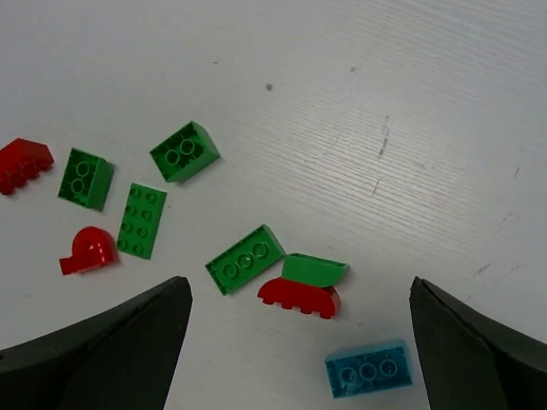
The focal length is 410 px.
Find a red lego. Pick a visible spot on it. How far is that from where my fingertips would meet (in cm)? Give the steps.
Where the fingertips would meet: at (300, 287), depth ≈ 14.9 cm
Red lego: at (18, 163), depth ≈ 37.1 cm
Forward = object depth − fingertip depth = 37.1 − 14.9 = 22.2 cm
Right of the fingertips ≈ -26.6 cm
Down from the fingertips ≈ -8.7 cm
Distance = √(forward² + right² + down²) = √(22.2² + (-26.6)² + (-8.7)²) = 35.7 cm
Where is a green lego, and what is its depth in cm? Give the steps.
Position in the image: (259, 250)
Opposite edges: (234, 244), (256, 275)
Span in pixels = √((256 − 234)² + (275 − 244)²) = 38 px
Real span ≈ 3.3 cm
Depth = focal length × real span / span in pixels = 410 × 3.3 / 38 = 35.6 cm
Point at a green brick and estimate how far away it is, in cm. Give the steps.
Position in the image: (189, 150)
Opposite edges: (160, 170), (209, 136)
Span in pixels = √((209 − 160)² + (170 − 136)²) = 60 px
Real span ≈ 5.1 cm
Depth = focal length × real span / span in pixels = 410 × 5.1 / 60 = 34.9 cm
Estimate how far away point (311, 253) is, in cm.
35.1
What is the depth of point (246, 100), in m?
0.360
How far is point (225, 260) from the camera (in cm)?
35.8
